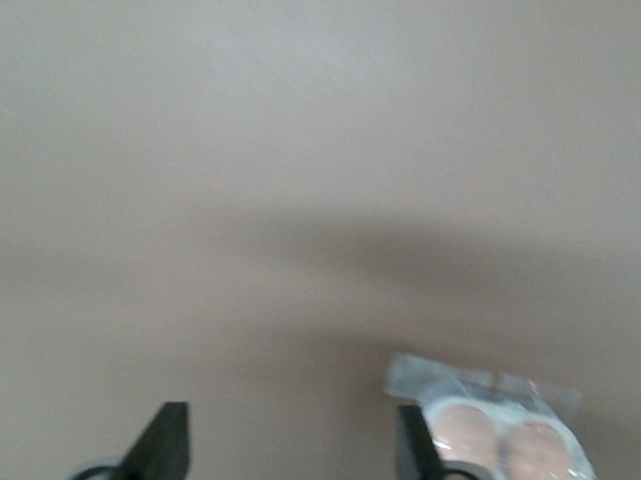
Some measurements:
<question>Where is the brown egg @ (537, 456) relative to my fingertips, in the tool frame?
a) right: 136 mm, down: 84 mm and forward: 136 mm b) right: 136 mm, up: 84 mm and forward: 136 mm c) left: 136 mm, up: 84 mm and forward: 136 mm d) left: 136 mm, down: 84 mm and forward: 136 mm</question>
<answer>a) right: 136 mm, down: 84 mm and forward: 136 mm</answer>
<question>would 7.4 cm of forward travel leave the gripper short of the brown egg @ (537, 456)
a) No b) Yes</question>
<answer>b) Yes</answer>
